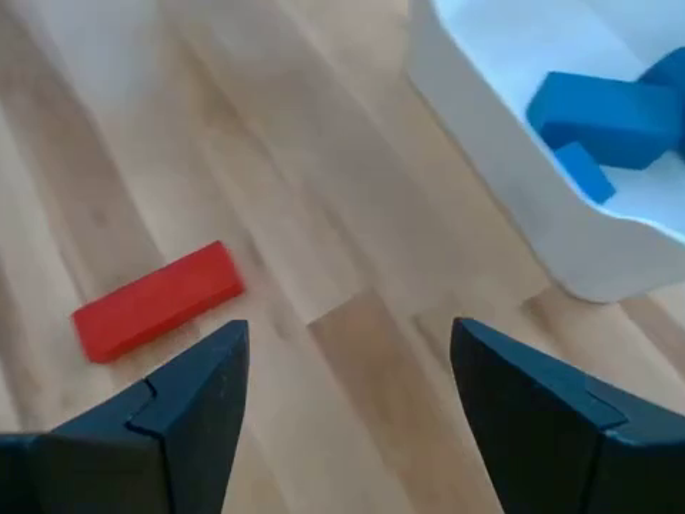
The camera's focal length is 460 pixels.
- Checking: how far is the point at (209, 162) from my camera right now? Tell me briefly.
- The camera is 248 millimeters from the point at (209, 162).
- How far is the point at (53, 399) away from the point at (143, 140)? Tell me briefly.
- Roughly 141 millimeters.
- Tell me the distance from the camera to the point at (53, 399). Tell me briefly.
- Close to 200 millimeters.
